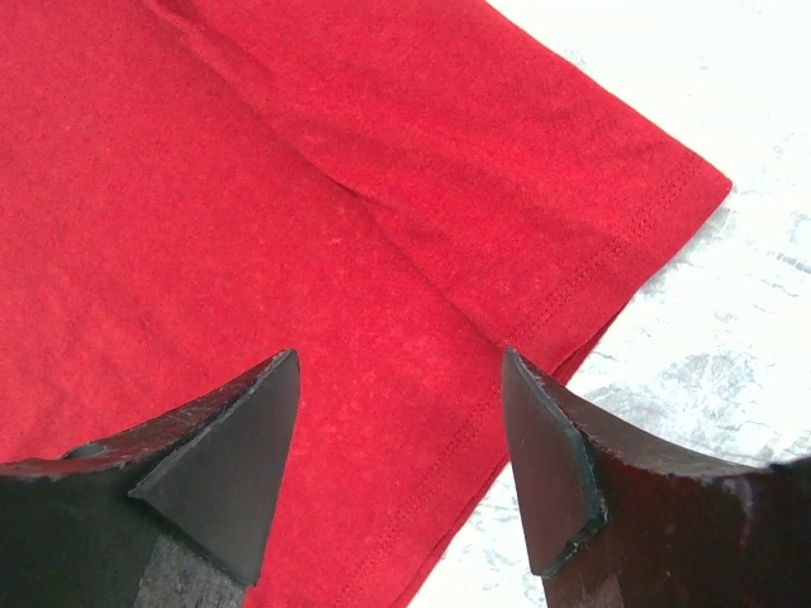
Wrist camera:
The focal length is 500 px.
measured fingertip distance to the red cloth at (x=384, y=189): 10.4 centimetres
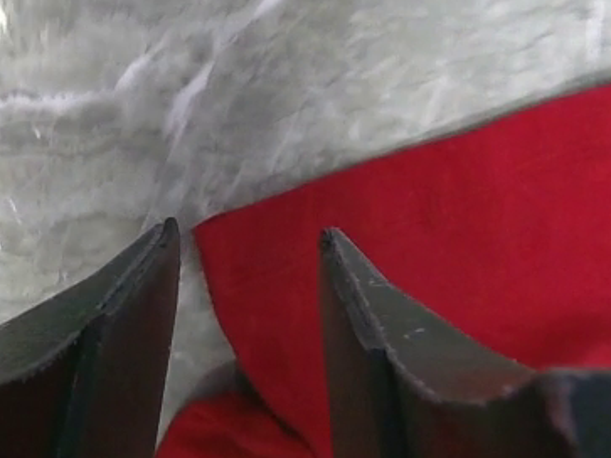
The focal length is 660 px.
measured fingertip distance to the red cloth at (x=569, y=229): 12.5 centimetres
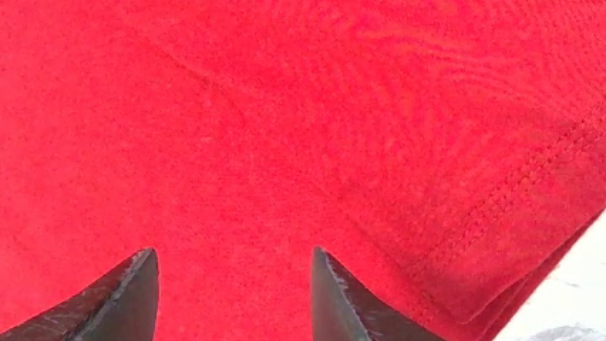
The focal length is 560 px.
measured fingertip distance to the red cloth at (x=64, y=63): 13.0 centimetres
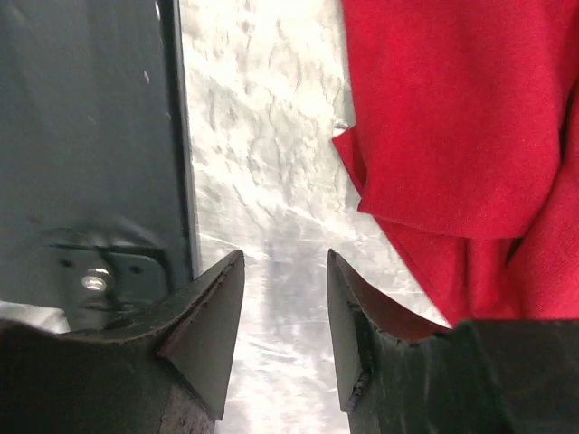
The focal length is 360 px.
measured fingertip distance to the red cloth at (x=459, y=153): 8.6 centimetres
